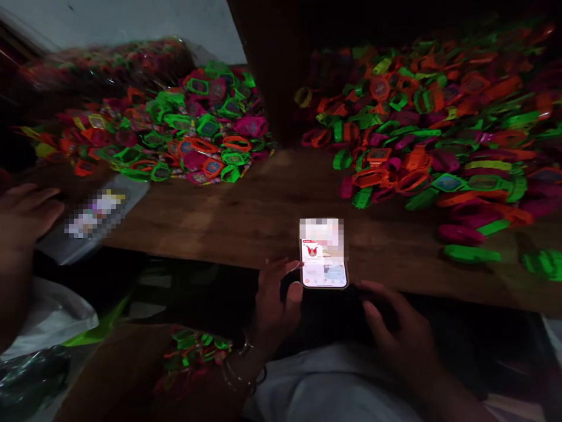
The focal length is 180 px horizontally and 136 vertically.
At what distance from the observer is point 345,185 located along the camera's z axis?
345 mm

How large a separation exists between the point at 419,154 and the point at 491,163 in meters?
0.109

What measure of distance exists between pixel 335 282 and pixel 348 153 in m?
0.328

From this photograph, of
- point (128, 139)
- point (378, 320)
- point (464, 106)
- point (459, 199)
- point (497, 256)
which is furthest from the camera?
point (128, 139)

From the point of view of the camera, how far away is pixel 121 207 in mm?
449

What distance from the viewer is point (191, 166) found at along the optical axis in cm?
40.1

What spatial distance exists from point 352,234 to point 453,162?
0.753ft

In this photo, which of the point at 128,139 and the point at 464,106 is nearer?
the point at 464,106

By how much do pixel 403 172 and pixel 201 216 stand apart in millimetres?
415

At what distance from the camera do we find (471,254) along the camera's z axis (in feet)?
0.827

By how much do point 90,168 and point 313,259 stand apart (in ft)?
2.259

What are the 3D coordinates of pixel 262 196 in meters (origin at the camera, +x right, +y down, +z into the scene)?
(-0.039, -0.041, 0.393)

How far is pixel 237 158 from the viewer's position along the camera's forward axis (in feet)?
1.250

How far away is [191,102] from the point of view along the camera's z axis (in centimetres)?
41.5

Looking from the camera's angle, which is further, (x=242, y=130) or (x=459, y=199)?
(x=242, y=130)

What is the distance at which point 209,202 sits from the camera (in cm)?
41.3

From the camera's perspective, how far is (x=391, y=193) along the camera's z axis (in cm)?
33.0

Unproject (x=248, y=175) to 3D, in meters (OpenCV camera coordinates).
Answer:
(-0.075, -0.108, 0.429)

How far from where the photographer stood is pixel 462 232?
269mm

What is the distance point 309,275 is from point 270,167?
1.022ft

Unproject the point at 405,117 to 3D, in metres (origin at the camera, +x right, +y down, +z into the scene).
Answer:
(0.279, -0.276, 0.399)

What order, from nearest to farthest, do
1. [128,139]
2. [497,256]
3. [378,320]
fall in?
1. [378,320]
2. [497,256]
3. [128,139]
